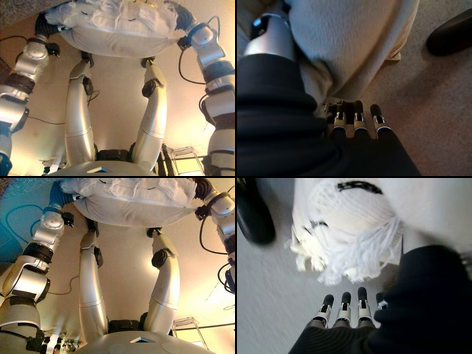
Prompt: Checking: how far is the surface at (x=397, y=128) from my camera right now?
A. 20 centimetres B. 32 centimetres
Response: B

